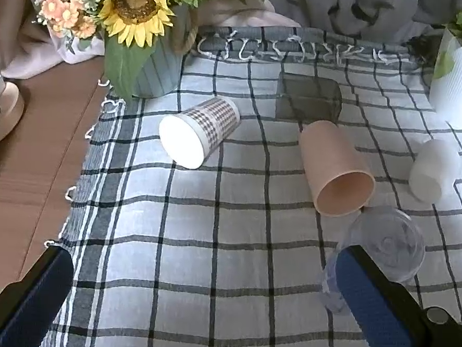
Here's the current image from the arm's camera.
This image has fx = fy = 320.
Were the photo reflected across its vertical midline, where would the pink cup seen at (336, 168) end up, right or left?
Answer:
Left.
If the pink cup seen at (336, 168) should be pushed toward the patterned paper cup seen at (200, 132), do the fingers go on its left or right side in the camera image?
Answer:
Right.
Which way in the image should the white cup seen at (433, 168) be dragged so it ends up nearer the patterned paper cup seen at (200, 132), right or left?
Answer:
Left.
